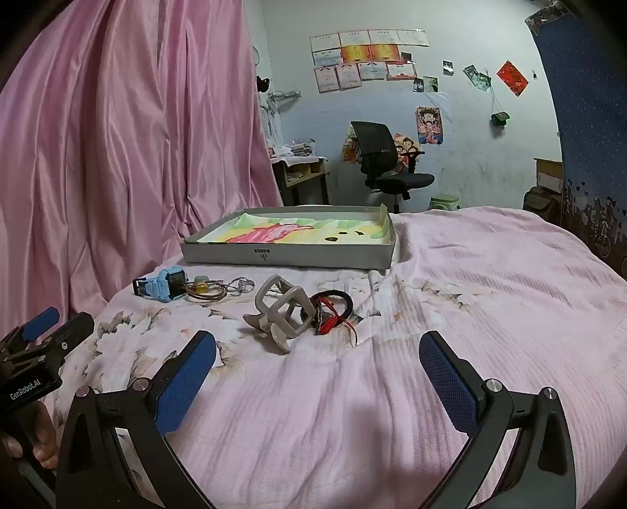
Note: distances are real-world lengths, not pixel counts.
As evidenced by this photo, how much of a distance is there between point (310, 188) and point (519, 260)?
214.7 cm

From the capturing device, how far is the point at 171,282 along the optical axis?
0.258 metres

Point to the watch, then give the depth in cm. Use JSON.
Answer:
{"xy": [163, 290], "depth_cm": 24.9}

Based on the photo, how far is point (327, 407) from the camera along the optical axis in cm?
12.7

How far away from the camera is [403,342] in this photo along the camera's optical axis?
0.588 feet

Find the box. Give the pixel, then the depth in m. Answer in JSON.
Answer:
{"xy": [290, 257], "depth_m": 0.331}

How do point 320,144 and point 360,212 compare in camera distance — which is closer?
point 360,212

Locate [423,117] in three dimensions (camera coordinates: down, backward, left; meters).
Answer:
(-1.335, -1.730, -0.988)

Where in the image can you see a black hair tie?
(341, 304)

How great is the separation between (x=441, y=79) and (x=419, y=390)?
2.520m

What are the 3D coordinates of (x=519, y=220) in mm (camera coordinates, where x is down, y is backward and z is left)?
(-115, -455, -535)

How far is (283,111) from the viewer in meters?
2.009

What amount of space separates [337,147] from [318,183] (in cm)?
40.1

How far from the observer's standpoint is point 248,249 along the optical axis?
1.111 ft

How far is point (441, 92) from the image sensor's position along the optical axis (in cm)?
156.5

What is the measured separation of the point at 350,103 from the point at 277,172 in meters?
1.350

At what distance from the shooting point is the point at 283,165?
1.126 metres

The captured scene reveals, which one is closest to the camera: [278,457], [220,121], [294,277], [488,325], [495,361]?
[278,457]

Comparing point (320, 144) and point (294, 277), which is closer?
point (294, 277)

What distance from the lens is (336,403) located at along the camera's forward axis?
130 mm

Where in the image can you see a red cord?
(333, 323)
